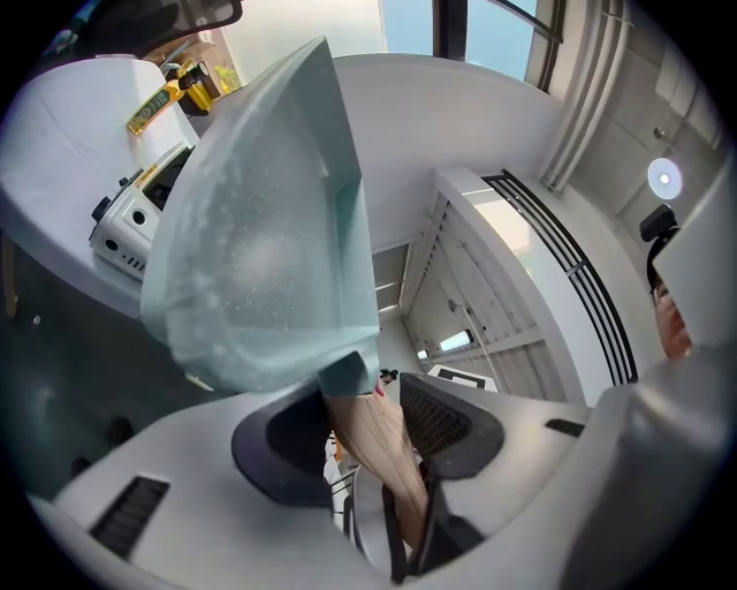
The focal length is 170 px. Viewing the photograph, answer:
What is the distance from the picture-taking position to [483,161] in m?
1.630

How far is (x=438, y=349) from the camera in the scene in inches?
148.47

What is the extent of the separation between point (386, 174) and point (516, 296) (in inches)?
71.80

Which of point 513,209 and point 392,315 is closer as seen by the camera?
point 513,209

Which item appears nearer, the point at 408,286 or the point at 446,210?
the point at 446,210

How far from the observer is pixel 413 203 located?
2020 mm

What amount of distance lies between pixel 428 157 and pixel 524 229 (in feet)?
3.892

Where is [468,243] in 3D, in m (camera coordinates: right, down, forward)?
(1.256, -0.615, 1.967)

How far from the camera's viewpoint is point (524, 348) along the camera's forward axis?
4.827 ft

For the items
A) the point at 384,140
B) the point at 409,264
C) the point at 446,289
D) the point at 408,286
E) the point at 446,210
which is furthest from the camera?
the point at 408,286

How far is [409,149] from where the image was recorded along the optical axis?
138.6cm

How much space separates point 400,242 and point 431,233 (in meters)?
0.511

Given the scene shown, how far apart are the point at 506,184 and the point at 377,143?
1.758m

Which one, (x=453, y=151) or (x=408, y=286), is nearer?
(x=453, y=151)

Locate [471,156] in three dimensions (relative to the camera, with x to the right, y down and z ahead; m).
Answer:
(1.209, -1.598, 1.543)

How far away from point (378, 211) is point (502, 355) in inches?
95.07

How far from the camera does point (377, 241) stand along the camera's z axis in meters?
2.445

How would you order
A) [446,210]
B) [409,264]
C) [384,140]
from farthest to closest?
1. [409,264]
2. [446,210]
3. [384,140]

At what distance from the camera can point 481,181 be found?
1492 millimetres

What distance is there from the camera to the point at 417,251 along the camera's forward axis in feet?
9.784

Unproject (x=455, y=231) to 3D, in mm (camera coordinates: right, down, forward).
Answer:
(1174, -829, 2123)

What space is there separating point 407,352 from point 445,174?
386.0cm

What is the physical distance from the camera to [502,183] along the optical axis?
1.703 meters
